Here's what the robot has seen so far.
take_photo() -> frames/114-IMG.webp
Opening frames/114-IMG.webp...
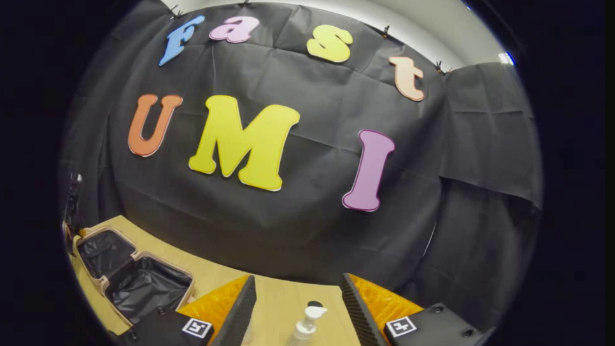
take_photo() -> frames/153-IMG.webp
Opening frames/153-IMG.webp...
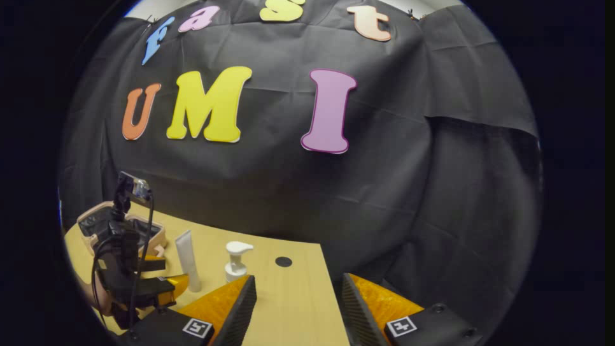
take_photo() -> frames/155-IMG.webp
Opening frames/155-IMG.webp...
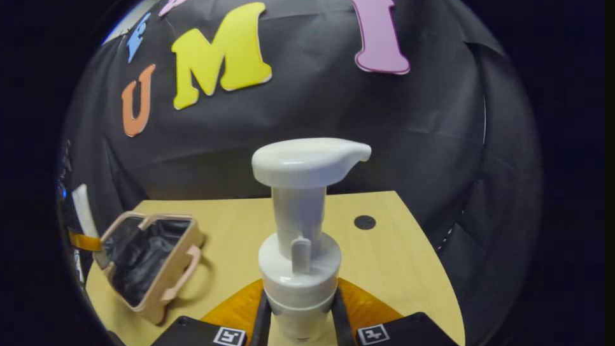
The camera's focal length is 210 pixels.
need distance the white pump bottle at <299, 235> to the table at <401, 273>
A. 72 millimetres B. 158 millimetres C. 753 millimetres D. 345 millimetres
D
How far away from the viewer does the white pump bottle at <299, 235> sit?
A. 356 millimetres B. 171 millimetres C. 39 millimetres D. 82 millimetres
D
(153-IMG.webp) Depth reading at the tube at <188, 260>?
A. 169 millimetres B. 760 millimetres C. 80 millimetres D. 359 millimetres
D
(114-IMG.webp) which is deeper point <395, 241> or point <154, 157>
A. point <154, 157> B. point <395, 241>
B
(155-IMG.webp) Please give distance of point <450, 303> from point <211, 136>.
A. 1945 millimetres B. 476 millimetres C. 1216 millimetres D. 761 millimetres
D
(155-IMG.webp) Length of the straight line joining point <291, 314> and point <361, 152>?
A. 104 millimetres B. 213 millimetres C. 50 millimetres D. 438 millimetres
A
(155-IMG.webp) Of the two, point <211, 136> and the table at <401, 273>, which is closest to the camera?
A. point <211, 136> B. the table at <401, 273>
B
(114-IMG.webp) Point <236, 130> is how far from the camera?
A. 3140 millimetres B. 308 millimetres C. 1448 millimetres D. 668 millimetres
D
